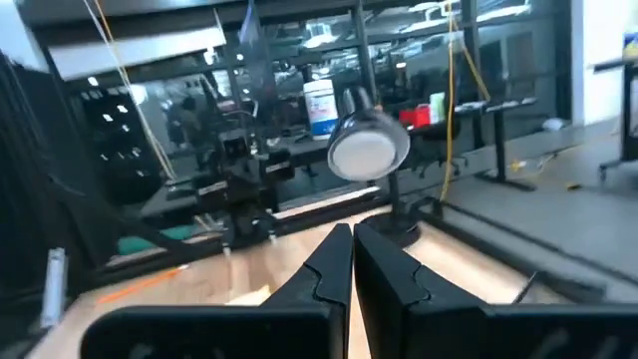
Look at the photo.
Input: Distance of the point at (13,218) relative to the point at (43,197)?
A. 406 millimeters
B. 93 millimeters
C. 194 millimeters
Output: B. 93 millimeters
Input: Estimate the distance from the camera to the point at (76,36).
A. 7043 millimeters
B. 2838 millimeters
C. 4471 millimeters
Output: B. 2838 millimeters
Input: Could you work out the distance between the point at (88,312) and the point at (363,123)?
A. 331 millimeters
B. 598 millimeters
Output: B. 598 millimeters
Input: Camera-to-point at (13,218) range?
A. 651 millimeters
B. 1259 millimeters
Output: A. 651 millimeters
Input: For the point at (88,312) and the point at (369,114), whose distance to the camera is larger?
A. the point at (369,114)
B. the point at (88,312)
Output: B. the point at (88,312)
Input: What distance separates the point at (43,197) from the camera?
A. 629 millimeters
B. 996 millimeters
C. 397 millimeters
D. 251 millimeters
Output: A. 629 millimeters
